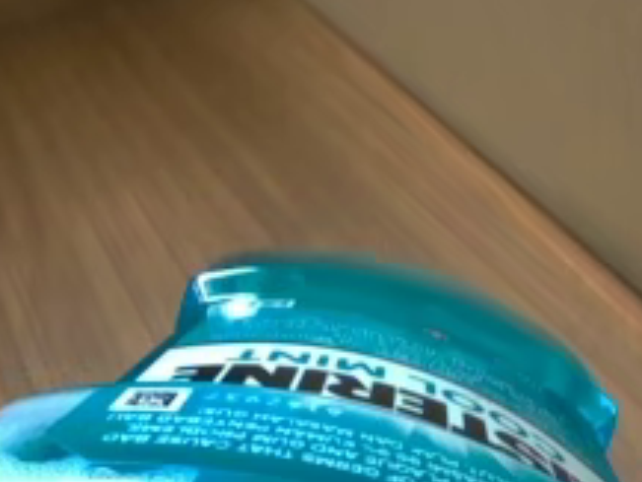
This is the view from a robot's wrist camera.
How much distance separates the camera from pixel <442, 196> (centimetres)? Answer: Approx. 47.2 cm.
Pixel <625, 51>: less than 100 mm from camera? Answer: No.
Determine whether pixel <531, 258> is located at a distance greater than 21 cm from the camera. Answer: Yes.
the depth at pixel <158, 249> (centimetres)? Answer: Approx. 49.0 cm.
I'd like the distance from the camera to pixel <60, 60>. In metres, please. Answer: Approx. 0.708 m.
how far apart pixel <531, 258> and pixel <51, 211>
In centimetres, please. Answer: Approx. 27.2 cm.
